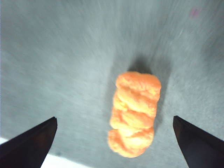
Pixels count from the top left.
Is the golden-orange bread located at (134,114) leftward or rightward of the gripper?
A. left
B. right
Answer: B
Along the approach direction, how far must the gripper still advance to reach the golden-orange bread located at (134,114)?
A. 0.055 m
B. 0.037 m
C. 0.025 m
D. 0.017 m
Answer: A
